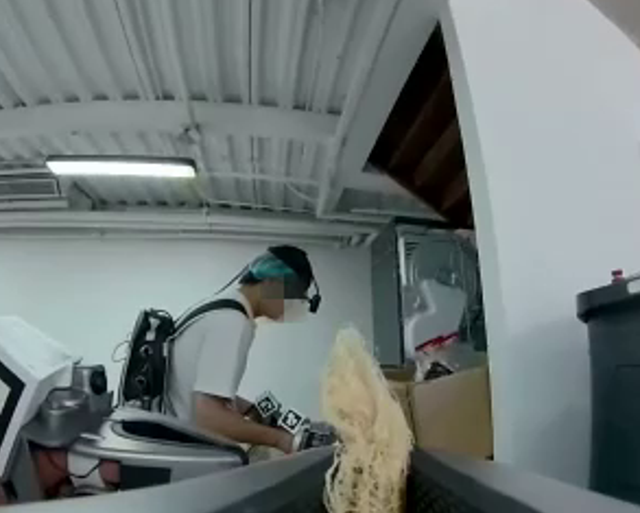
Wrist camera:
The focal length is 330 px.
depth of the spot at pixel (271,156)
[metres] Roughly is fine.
It's roughly 2.9 m from the lens.
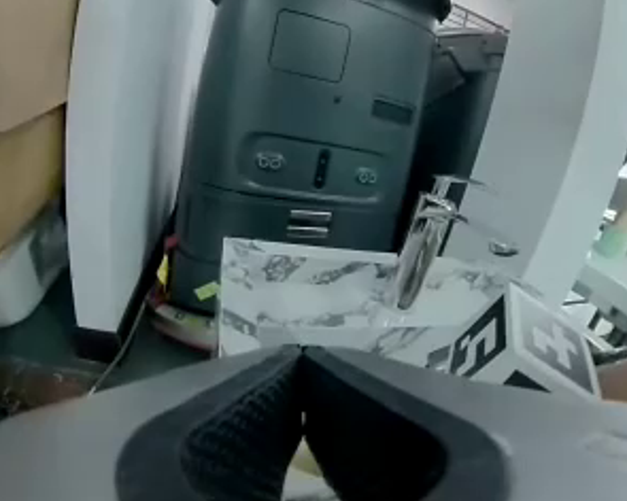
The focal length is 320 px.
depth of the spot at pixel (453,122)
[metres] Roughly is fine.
It's roughly 0.9 m from the lens.
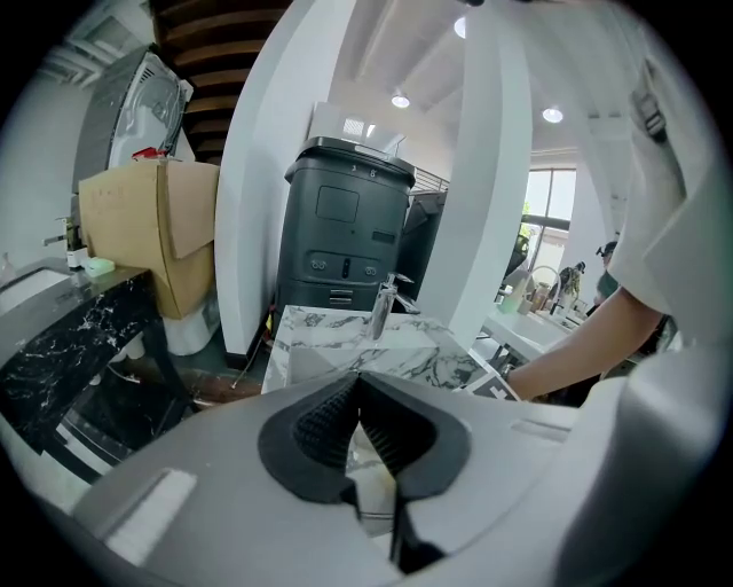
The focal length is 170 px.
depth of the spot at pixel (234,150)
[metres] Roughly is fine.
It's roughly 0.4 m from the lens.
